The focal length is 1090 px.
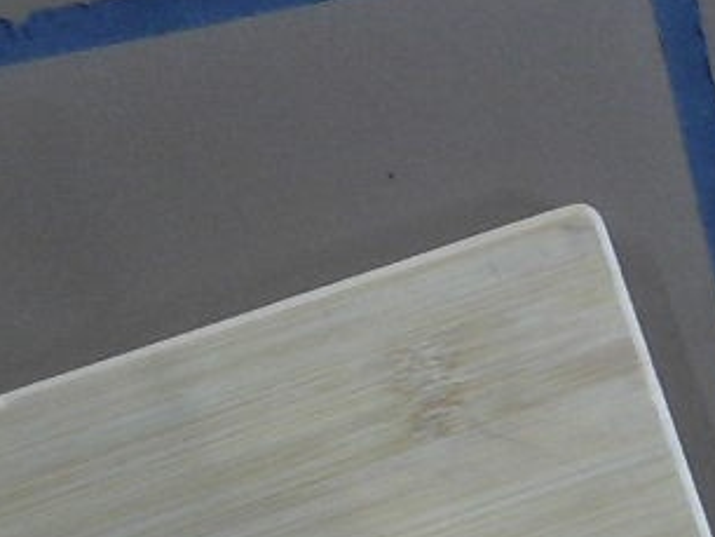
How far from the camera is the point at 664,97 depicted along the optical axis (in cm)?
22.9

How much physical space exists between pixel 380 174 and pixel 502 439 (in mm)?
61

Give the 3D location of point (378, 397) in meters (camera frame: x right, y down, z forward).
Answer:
(0.004, 0.025, 0.209)

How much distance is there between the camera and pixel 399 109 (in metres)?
0.230

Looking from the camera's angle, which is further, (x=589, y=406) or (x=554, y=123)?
(x=554, y=123)

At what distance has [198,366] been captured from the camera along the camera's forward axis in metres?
0.211

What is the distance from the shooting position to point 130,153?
230 millimetres

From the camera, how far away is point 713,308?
0.223 metres

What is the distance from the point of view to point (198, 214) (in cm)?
22.8

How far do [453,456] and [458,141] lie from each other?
2.60 inches

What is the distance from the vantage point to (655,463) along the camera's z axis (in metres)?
0.204

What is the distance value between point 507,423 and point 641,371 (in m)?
0.028

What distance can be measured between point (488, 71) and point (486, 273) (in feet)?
0.152

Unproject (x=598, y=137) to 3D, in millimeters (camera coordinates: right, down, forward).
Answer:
(50, -27, 228)

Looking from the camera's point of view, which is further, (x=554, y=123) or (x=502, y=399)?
(x=554, y=123)

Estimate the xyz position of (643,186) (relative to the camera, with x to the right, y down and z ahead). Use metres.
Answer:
(0.060, -0.017, 0.226)

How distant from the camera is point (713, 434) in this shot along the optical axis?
0.219 metres

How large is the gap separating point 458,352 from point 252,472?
0.046m

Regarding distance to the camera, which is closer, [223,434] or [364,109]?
[223,434]

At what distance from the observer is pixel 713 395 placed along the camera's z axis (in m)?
0.220

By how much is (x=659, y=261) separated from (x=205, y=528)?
0.107 m
